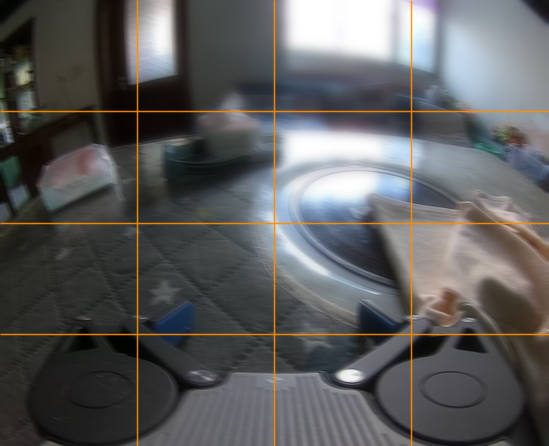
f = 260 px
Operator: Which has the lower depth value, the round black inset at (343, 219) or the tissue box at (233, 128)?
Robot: The round black inset.
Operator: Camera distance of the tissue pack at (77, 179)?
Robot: 10.8 inches.
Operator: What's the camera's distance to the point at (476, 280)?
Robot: 5.4 inches.
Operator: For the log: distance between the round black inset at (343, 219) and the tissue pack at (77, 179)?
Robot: 14.1 inches.
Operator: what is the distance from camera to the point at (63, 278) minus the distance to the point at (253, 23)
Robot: -50.9 inches.
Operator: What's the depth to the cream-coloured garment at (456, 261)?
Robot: 6.3 inches.
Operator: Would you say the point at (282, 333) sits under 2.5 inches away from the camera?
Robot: No.
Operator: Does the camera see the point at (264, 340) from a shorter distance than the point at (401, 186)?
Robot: Yes.
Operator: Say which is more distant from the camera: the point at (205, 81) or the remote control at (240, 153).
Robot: The point at (205, 81).
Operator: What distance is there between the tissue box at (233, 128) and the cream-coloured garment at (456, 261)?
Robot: 13.5 inches.
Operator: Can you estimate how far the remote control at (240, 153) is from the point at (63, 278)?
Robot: 11.0 inches.
